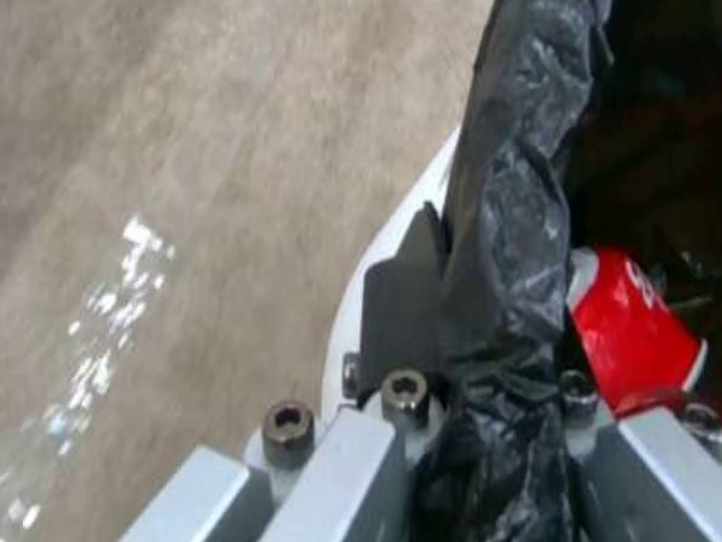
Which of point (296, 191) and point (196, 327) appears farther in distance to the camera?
point (296, 191)

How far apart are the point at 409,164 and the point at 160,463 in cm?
31.0

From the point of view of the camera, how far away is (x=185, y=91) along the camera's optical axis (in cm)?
55.8

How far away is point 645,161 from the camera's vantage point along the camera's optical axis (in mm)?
215

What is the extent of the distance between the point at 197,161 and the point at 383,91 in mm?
203

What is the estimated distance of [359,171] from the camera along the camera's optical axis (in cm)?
57.3

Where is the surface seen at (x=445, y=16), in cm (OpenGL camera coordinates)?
(10.0, 22.8, -68.9)

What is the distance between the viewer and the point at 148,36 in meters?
0.572

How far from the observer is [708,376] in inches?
9.34

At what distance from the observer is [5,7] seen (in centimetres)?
54.6

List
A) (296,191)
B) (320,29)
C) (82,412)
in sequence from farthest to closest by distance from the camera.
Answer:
(320,29)
(296,191)
(82,412)

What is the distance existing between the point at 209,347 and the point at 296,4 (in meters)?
0.314

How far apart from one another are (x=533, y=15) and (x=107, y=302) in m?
0.429

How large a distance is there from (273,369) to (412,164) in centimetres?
21.9

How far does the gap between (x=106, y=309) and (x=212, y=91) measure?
189 millimetres

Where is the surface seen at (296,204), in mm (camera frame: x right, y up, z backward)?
(-59, 46, -541)

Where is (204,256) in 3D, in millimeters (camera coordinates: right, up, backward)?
(-130, 10, -500)

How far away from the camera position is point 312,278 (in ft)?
1.695

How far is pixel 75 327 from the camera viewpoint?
45.4cm

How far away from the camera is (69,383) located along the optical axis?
0.439 meters

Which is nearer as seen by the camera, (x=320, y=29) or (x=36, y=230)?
(x=36, y=230)

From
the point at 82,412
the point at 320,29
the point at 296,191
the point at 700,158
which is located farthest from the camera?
the point at 320,29

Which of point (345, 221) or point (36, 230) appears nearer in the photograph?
point (36, 230)
